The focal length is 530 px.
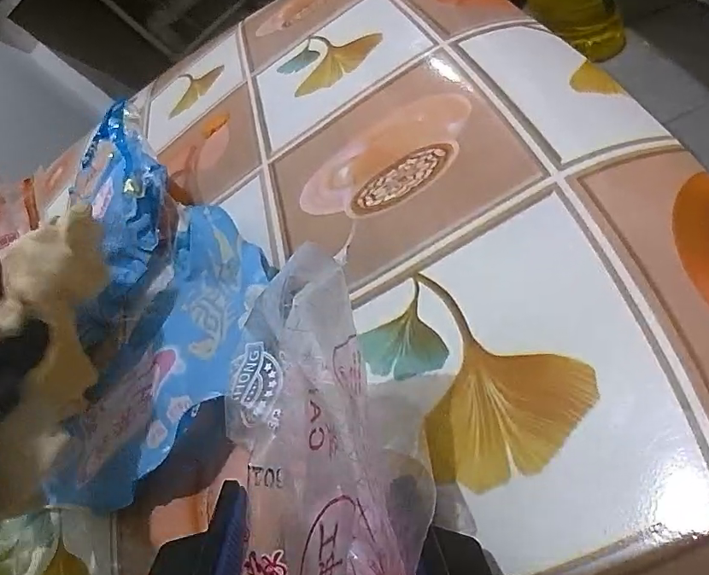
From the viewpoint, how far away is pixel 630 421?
10.4cm

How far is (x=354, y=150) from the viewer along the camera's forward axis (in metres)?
0.209

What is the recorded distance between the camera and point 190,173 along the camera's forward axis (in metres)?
0.283

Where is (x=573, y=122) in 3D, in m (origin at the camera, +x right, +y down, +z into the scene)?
(0.072, -0.056, 0.157)

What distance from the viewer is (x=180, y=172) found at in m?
0.292

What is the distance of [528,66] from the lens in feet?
0.600

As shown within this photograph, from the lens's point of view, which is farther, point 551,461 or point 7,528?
point 7,528

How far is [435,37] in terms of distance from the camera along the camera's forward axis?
0.222 metres

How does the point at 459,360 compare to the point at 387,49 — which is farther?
the point at 387,49

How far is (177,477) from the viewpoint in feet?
0.561

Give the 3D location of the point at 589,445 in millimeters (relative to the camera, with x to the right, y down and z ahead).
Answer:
(54, 34, 107)

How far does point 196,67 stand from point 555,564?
0.404 m

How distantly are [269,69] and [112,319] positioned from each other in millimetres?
178

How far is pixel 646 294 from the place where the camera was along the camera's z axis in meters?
0.117

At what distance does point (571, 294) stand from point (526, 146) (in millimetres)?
59

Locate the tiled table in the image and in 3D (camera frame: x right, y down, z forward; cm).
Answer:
[609,219], at (7.0, -2.1, 13.3)

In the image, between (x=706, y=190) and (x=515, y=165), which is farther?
(x=515, y=165)

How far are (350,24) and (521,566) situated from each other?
27.6 cm
